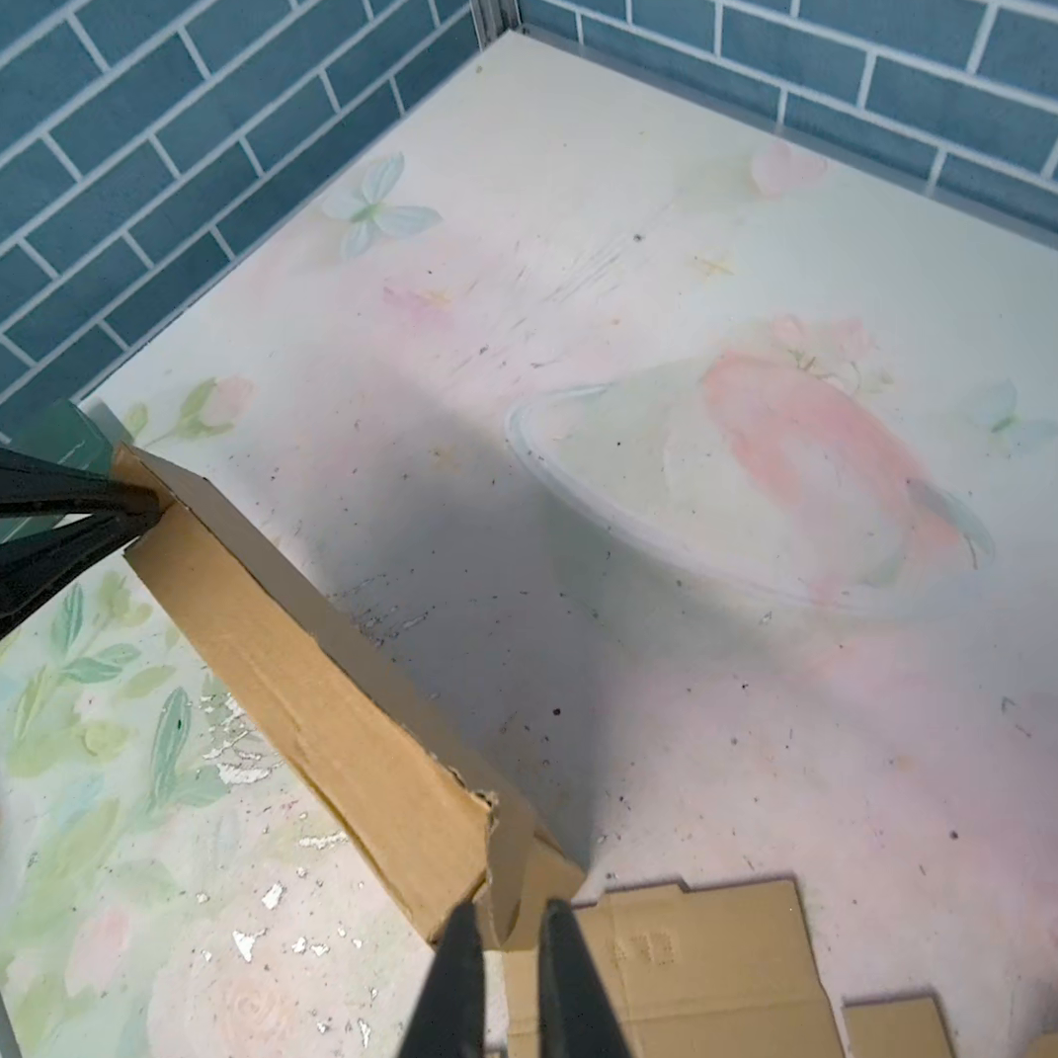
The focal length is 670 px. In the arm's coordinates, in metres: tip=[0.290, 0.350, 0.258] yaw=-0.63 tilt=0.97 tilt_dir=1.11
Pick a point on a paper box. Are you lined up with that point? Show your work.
Paper box: pixel (317, 692)
Where the gripper would land if lowered vertically: (620, 930)
Offset right in the image ≈ -0.086 m
Offset up in the image ≈ 0.067 m
Image right, in the arm's axes = (cos(yaw), sin(yaw)) = (cos(-0.63), sin(-0.63)) = (0.808, -0.589)
Image up, in the arm's axes = (-sin(yaw), cos(yaw)) = (0.589, 0.808)
Move = offset right × image right + offset up × image up = -0.086 × (0.808, -0.589) + 0.067 × (0.589, 0.808) = (-0.030, 0.105) m
New position = tip + move = (0.290, 0.350) + (-0.030, 0.105) = (0.260, 0.455) m
Distance to move = √((-0.030)² + 0.105²) = 0.109 m
Lined up (within 0.02 m)? 0.109 ≥ 0.02, so no
